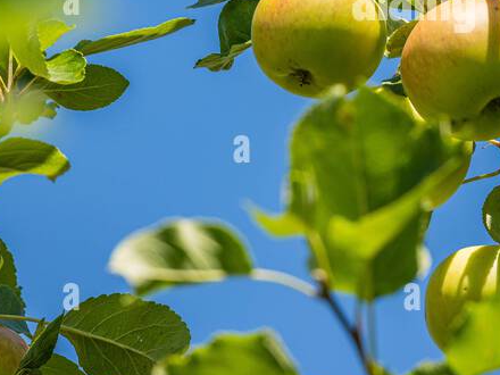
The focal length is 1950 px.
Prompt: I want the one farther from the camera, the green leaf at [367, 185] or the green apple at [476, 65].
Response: The green apple.

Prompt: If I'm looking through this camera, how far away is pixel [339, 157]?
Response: 66.9cm.

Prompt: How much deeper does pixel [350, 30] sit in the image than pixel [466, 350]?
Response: 44.9cm.

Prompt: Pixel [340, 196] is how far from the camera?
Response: 66.9cm.

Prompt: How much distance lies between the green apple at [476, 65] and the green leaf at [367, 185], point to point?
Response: 36.0cm.

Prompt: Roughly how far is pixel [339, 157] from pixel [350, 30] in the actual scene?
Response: 45.4cm.

